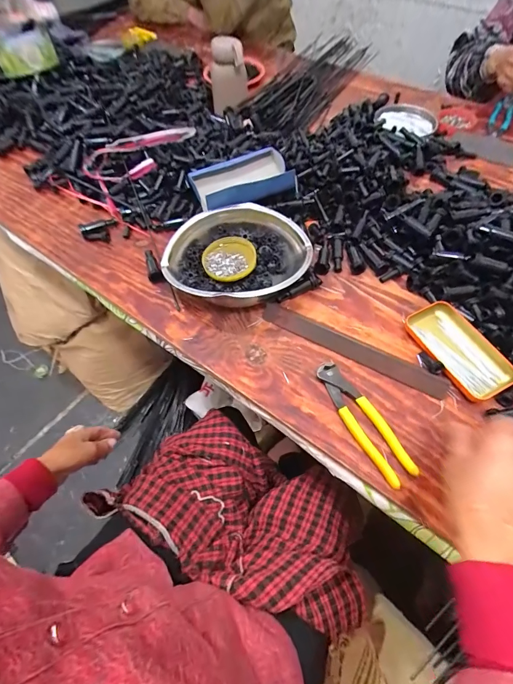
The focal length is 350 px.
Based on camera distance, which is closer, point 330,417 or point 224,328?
point 330,417

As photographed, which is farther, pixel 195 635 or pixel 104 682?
pixel 195 635

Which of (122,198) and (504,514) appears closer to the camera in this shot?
(504,514)

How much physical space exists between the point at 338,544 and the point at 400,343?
0.332m

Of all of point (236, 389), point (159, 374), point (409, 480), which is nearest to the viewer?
point (409, 480)

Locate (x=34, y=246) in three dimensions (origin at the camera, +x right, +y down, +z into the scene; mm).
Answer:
(-405, -173, 638)

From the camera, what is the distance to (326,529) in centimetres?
56.2

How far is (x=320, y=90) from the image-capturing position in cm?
95.1

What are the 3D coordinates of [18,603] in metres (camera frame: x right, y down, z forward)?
(-0.148, 0.163, 0.217)

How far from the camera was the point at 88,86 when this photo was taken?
34.59 inches

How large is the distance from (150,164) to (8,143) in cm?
40.1

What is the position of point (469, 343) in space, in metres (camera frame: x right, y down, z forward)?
(0.303, 0.002, 0.497)

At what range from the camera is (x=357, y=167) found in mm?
635

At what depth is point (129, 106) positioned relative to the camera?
0.790m

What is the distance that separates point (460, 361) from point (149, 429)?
1.012 meters

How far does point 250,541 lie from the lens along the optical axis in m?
0.582

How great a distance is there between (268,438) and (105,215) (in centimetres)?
81.5

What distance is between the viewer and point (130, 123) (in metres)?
0.720

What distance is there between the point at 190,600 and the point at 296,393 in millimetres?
263

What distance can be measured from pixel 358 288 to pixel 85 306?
712 mm

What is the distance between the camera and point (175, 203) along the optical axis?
0.656 metres

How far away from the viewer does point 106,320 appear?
961mm

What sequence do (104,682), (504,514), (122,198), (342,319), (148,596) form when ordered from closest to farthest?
(104,682) < (504,514) < (148,596) < (342,319) < (122,198)
